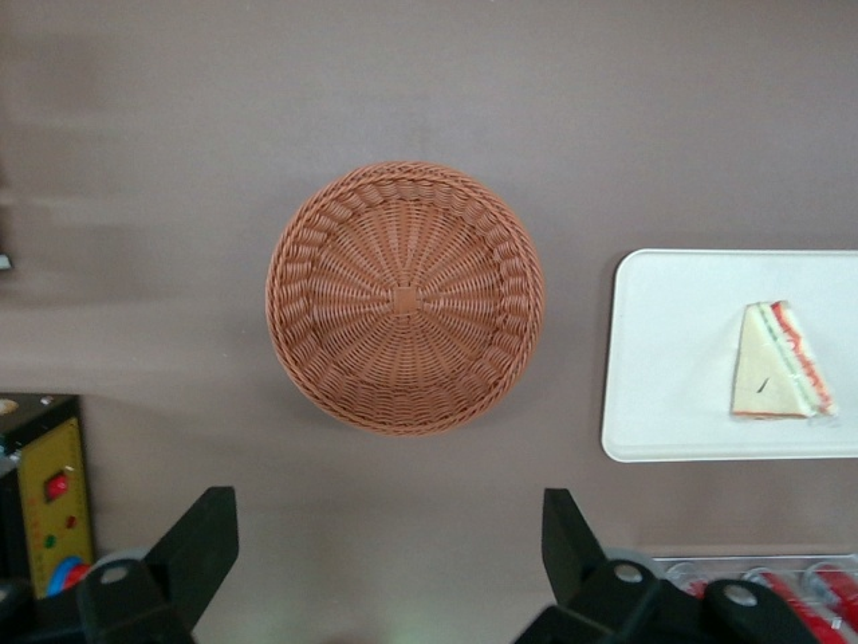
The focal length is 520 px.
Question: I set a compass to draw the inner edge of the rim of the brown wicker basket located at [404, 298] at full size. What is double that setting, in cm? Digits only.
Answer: 27.6

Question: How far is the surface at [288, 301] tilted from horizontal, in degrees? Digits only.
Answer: 58

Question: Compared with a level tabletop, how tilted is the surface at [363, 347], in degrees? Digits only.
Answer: 1

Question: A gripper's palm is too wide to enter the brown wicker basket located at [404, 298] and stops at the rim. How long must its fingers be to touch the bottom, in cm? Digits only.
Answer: 4.3

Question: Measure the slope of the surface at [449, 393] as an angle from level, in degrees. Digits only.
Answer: 39

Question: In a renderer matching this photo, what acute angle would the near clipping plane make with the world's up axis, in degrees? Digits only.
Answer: 79

